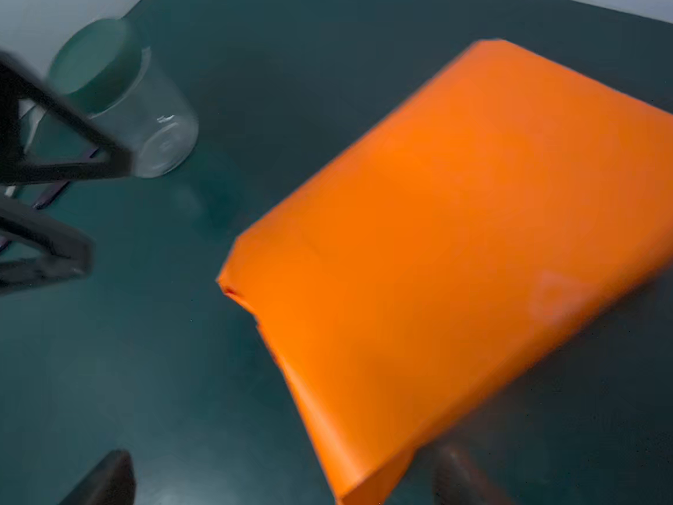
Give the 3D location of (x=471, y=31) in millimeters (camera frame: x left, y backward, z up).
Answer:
(-114, -373, 182)

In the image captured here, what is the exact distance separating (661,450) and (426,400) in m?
0.133

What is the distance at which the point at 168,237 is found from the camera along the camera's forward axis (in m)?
0.342

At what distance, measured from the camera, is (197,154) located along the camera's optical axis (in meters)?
0.381

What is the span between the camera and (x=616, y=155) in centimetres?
20.8

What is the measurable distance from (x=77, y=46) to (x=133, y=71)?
60mm

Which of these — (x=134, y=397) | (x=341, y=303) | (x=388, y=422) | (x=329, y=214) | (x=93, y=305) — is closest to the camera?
(x=388, y=422)

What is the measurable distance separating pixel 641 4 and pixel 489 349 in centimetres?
31.2

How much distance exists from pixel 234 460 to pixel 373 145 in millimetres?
207

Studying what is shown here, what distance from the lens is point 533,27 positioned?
360mm

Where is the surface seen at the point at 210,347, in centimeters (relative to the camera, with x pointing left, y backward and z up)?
(9.8, -28.8, -6.8)

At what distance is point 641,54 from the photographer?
12.86 inches

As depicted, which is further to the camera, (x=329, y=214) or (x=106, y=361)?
(x=106, y=361)

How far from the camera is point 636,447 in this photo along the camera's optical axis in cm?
22.5

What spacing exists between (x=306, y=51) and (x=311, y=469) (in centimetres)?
36.4

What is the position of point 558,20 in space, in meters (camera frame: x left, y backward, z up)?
(-0.176, -0.357, 0.178)

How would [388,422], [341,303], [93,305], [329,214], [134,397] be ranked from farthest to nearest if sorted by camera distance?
[93,305] > [134,397] > [329,214] > [341,303] > [388,422]

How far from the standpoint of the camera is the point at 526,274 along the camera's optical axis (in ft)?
0.631

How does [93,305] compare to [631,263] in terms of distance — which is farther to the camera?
[93,305]

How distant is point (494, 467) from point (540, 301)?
98 millimetres

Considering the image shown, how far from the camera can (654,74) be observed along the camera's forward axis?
31.7 cm

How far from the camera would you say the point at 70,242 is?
129 millimetres
